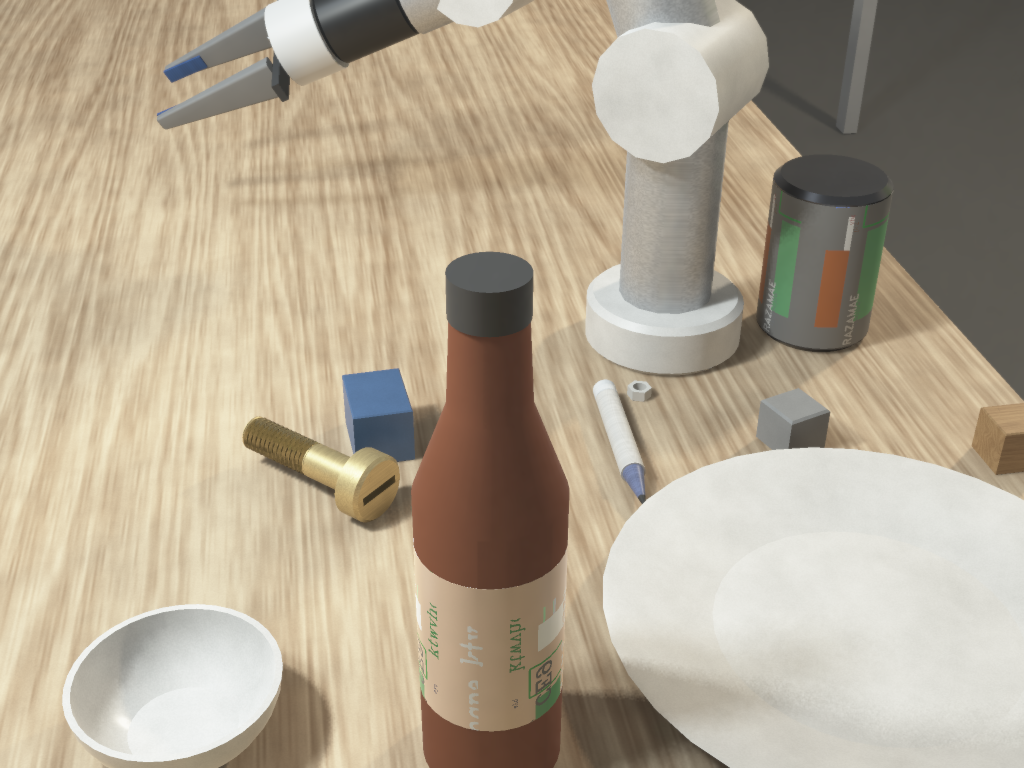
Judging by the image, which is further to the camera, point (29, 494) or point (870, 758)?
point (29, 494)

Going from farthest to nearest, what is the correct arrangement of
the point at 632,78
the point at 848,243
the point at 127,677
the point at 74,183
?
the point at 74,183, the point at 848,243, the point at 632,78, the point at 127,677

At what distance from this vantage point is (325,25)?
90.5 cm

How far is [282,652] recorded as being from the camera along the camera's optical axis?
608 mm

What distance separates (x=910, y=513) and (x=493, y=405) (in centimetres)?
32.6

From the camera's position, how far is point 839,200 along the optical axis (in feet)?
2.561

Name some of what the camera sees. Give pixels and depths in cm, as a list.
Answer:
- bottle (490, 537): 46.2 cm
- block (379, 413): 71.6 cm

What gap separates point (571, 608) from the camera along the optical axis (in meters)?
0.634

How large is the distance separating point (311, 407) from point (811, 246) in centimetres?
32.3

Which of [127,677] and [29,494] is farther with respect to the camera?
[29,494]

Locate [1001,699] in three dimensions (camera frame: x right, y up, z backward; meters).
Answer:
(0.220, -0.142, -0.580)

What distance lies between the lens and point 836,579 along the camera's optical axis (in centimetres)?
64.7

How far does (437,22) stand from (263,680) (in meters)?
0.516

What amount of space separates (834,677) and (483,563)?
21.1 cm

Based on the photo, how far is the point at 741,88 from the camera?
0.738 meters

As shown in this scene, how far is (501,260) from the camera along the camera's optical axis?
445mm

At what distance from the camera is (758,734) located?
0.552 meters

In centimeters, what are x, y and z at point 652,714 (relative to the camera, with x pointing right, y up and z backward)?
(6.3, -14.8, -57.6)
